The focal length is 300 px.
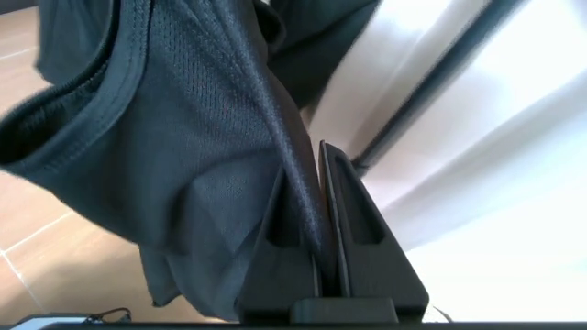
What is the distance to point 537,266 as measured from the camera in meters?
0.539

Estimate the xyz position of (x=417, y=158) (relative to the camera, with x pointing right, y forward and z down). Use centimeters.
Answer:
(28.1, 66.0, -1.9)

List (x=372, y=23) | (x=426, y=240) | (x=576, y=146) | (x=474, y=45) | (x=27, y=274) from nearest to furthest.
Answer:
(x=474, y=45), (x=576, y=146), (x=372, y=23), (x=426, y=240), (x=27, y=274)

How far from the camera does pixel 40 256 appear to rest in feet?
3.063

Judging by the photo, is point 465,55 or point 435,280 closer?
point 465,55

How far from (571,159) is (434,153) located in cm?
23.7

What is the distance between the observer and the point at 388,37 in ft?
1.758

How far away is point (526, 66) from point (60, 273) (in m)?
1.295

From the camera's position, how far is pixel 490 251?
0.616 meters

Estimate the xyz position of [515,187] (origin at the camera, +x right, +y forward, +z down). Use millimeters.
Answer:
(377, 493, 35)

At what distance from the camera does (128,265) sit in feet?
3.270

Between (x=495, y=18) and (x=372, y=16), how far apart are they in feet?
0.985

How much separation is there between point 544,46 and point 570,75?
0.059 m

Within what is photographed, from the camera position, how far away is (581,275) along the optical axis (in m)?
0.481

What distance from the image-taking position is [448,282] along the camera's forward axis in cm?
76.4

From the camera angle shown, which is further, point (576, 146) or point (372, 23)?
point (372, 23)

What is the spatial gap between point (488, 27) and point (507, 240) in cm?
46.1

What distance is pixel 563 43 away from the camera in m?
0.389

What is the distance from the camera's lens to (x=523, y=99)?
0.467 metres

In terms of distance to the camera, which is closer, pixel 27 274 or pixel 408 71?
pixel 408 71

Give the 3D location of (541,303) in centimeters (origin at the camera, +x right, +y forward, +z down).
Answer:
(48.7, 56.7, 26.8)

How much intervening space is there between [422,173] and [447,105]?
8.45 inches

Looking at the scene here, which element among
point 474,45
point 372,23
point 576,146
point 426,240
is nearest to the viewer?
point 474,45
